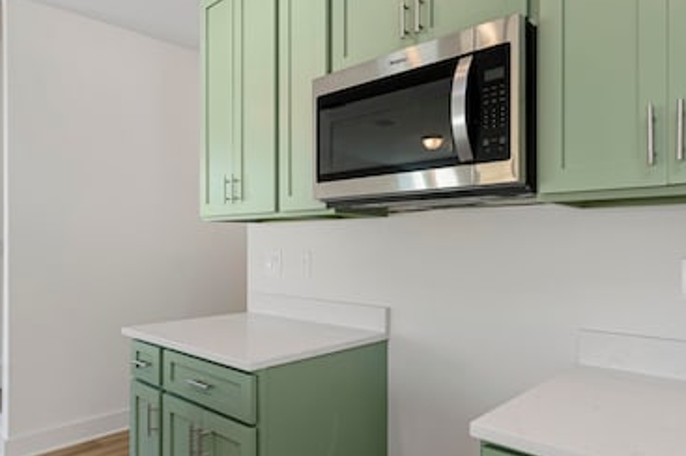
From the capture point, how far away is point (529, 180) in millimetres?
1237

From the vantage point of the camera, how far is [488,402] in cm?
166

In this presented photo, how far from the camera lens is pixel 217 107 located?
236cm

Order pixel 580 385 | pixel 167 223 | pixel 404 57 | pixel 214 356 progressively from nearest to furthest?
pixel 580 385 < pixel 404 57 < pixel 214 356 < pixel 167 223

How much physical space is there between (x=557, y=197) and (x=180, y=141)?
324 centimetres

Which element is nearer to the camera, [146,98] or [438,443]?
[438,443]

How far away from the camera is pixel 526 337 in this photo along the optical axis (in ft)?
5.15

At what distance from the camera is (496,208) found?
1667 mm

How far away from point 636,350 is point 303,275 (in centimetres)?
145

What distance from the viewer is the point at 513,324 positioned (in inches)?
63.2

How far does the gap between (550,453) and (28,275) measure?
3.24 m

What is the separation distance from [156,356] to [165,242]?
6.23 ft

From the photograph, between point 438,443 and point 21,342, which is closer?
point 438,443

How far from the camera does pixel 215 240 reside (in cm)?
414

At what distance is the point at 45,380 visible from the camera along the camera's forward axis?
10.8ft

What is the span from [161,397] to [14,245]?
5.75ft

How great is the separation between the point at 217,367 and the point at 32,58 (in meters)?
2.52

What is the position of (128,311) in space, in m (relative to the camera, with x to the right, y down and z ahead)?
(-1.42, 0.57, 3.68)

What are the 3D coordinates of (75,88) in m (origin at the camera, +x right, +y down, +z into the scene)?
(-1.61, -0.84, 3.48)

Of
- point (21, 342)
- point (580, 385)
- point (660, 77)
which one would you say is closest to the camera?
point (660, 77)

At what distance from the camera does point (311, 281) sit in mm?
2354

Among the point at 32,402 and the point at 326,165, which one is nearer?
the point at 326,165

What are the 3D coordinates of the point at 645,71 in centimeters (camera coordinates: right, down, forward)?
(65, -33, 106)
